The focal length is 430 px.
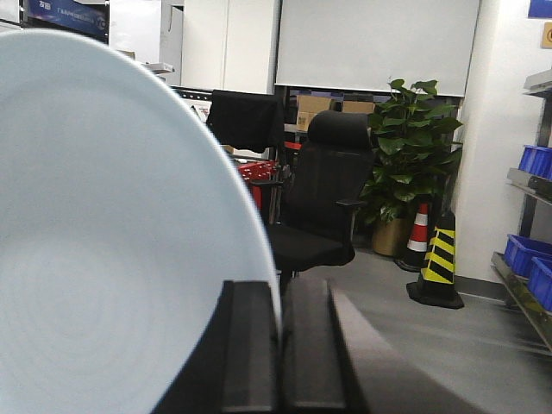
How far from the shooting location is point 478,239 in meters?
2.671

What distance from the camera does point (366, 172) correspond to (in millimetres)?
2197

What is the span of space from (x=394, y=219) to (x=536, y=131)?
43.82 inches

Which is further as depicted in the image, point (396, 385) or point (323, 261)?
point (323, 261)

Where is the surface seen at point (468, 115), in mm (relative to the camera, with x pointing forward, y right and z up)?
(2970, 1338, 548)

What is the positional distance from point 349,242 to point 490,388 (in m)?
0.852

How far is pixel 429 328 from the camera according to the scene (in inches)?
88.95

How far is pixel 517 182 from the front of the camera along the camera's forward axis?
237.5 centimetres

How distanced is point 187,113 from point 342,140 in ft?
7.112

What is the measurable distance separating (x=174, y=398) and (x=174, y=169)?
0.079m

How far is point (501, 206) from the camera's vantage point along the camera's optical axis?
2.600 meters

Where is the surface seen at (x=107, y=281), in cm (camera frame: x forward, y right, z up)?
(15.4, -6.1, -3.2)

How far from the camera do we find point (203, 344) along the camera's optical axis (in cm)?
8.4

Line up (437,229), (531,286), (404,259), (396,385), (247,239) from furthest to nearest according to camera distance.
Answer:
(404,259) → (437,229) → (531,286) → (247,239) → (396,385)

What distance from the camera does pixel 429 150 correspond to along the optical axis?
9.878 ft

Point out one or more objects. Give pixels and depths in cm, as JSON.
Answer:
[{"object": "pale bluish tint", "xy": [112, 242], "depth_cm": 15.2}]

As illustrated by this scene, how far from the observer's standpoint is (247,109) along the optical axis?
2496 millimetres

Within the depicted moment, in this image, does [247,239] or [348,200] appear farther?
[348,200]
